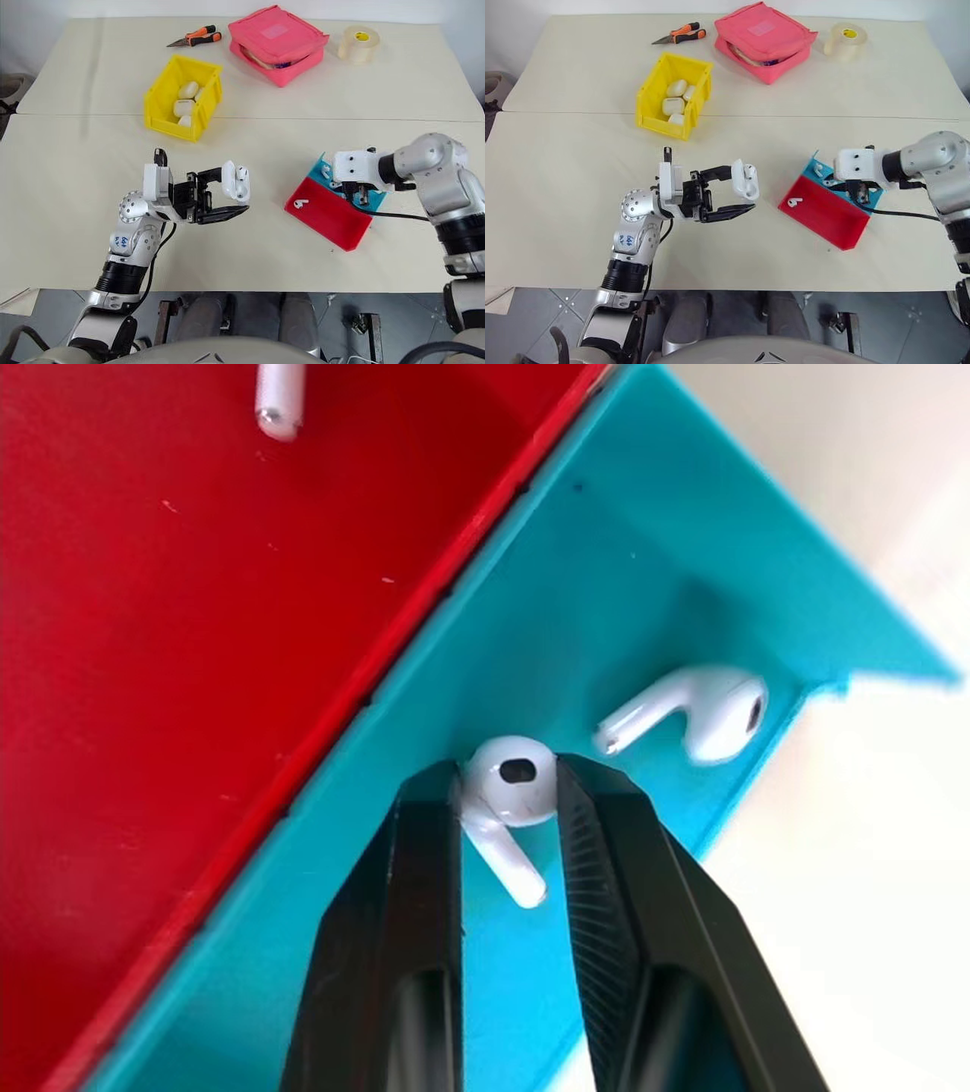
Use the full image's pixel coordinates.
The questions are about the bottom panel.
Tell me the distance from the viewpoint to the earbuds near column 510, row 787.
[a] 154 mm [b] 98 mm [c] 63 mm
Answer:
b
i need the depth for the surface at column 851, row 618
[a] 112 mm [b] 197 mm [c] 609 mm [d] 346 mm
Answer:
a
camera to the surface at column 518, row 738 distance pls
[a] 148 mm [b] 100 mm [c] 67 mm
Answer:
b
Report the depth value at the surface at column 579, row 939.
[a] 78 mm [b] 53 mm
Answer:
a
Find the real distance, not the image one, between the surface at column 497, row 528 and the earbuds near column 510, row 787.
[a] 84 mm [b] 10 mm [c] 21 mm [d] 42 mm
Answer:
d
Compute the depth of the surface at column 686, row 568 in camera coordinates.
[a] 259 mm [b] 536 mm [c] 125 mm
Answer:
c
